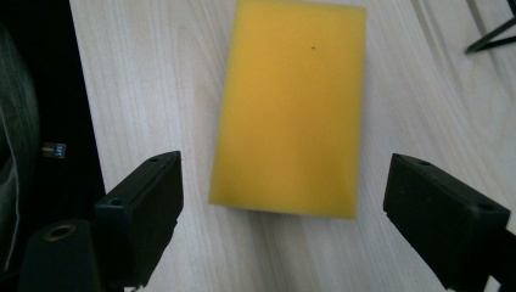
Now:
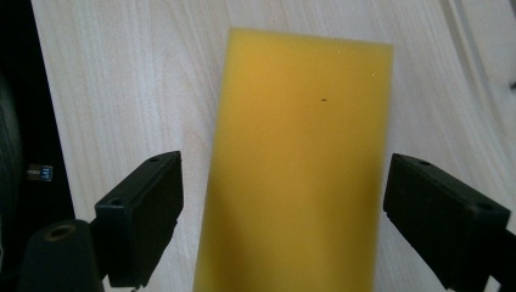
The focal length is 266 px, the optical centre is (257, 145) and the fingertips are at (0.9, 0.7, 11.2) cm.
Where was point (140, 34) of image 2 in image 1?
[159, 10]
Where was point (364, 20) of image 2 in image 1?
out of view
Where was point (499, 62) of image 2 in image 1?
[454, 33]
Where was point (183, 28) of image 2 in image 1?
[195, 6]
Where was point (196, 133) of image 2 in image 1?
[206, 89]
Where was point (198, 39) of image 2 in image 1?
[208, 15]
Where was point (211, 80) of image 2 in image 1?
[218, 45]
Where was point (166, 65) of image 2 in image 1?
[180, 35]
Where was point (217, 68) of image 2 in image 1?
[223, 37]
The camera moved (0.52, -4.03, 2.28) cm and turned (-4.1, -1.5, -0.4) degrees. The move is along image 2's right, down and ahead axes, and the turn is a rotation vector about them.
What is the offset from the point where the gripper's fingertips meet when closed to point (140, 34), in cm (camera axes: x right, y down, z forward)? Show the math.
Same point in image 1: (159, 10)
Lens distortion: small
With the camera's turn undone = (159, 10) rotated by (4.1, 1.5, 0.4) degrees = (164, -14)
Disparity in y = -14 - 34 = -48 px
Pixels from centre = -14 - 145 = -159 px
Depth = (focal length × move down - pixels from centre × move ahead) / disparity = (266 × (-4.03) - (-159) × 2.28) / (-48) = (-1071.98 - (-362.52)) / (-48) = -709.46 / (-48) = 14.8 cm
Right of the camera = (x - centre x) × depth / focal length = (140 - 257) × 14.8 / 266 = -6.5 cm
Down from the camera = (y - centre y) × depth / focal length = (34 - 145) × 14.8 / 266 = -6.2 cm
Offset = (right, down, depth) - fingertips = (-6.5, -6.2, 14.8) - (0.9, 0.7, 11.2) = (-7.4, -6.9, 3.6) cm
Would the fingertips close on that exact spot? no
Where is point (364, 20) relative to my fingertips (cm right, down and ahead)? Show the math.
Same point in image 1: out of view, so can't triangulate
Estimated depth ≈ 14.5 cm
Right of the camera = (x - centre x) × depth / focal length = (364 - 257) × 14.5 / 266 = 5.8 cm
Down from the camera = (y - centre y) × depth / focal length = (20 - 145) × 14.5 / 266 = -6.8 cm
Offset = (right, down, depth) - fingertips = (5.8, -6.8, 14.5) - (0.9, 0.7, 11.2) = (4.9, -7.5, 3.3) cm
Would the fingertips close on that exact spot? no
